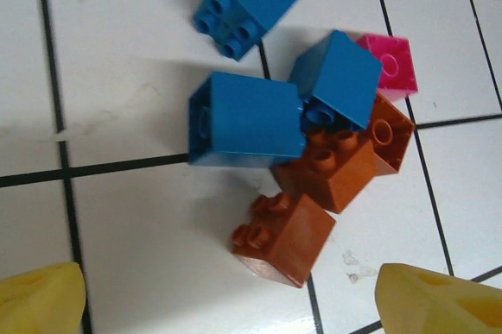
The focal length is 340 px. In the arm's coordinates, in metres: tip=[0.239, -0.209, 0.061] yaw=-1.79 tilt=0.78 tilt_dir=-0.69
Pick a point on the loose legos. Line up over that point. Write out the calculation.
Loose legos: at (247, 119)
Going straight down, the gripper lands at: (175, 263)
Gap right in the picture ≈ 0.018 m
Gap up in the picture ≈ 0.055 m
Picture right, in the arm's axes = (cos(yaw), sin(yaw)) = (cos(-1.79), sin(-1.79)) = (-0.217, -0.976)
Picture up, in the arm's axes = (-sin(yaw), cos(yaw)) = (0.976, -0.217)
Move = gap right × picture right + gap up × picture up = 0.018 × (-0.217, -0.976) + 0.055 × (0.976, -0.217) = (0.050, -0.030) m
New position = tip + move = (0.239, -0.209) + (0.050, -0.030) = (0.289, -0.239) m
Length of the move = √(0.050² + (-0.030)²) = 0.058 m
Already lined up (within 0.02 m)? 0.058 ≥ 0.02, so no
